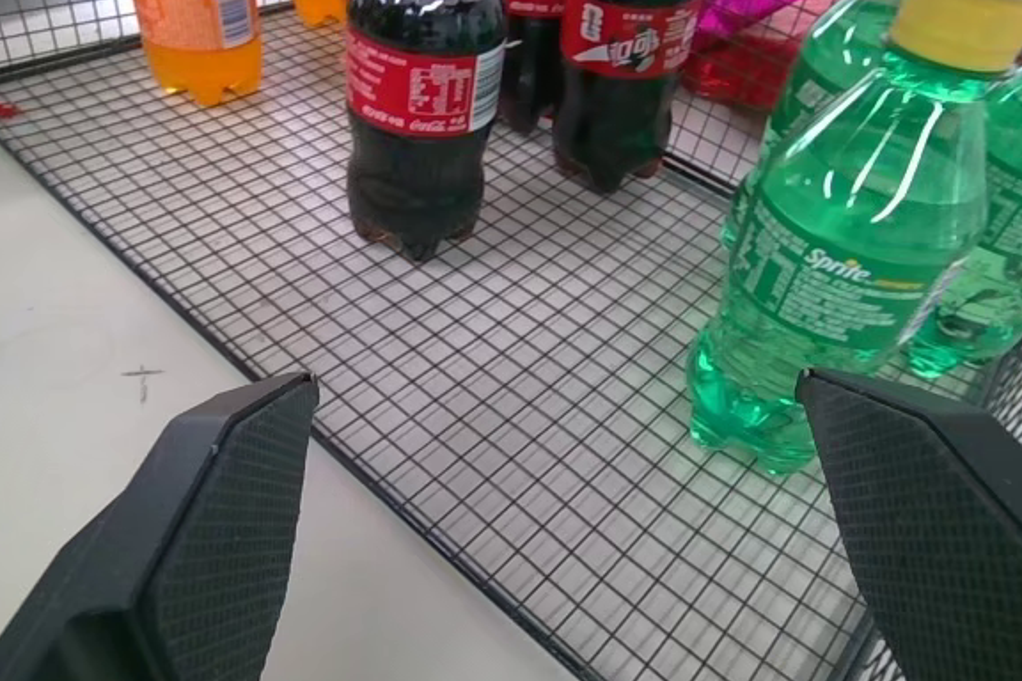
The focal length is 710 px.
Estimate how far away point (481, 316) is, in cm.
30.5
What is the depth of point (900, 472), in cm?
7.9
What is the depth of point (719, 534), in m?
0.245
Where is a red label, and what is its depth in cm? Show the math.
Position in the image: (618, 41)
Opposite edges: (564, 29), (689, 41)
Size in pixels = √((689 - 564)² + (41 - 29)²) = 126 px
True size ≈ 5.7 cm
Distance = focal length · true size / size in pixels = 710 · 5.7 / 126 = 32.1 cm
